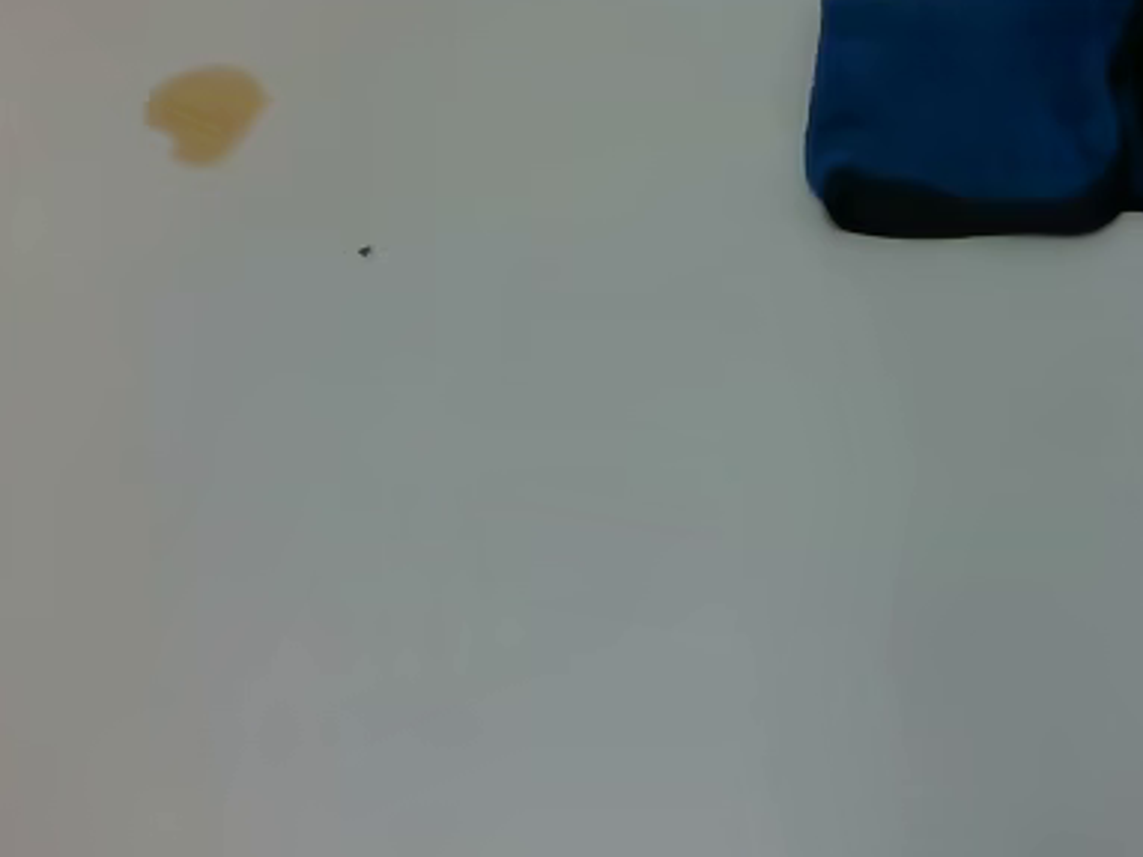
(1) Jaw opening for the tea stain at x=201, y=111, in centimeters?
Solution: 4.0 cm
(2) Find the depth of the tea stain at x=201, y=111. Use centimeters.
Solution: 63.7 cm
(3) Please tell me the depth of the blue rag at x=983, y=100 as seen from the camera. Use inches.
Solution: 24.5 in
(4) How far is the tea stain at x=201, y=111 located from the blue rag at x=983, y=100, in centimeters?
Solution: 27.1 cm
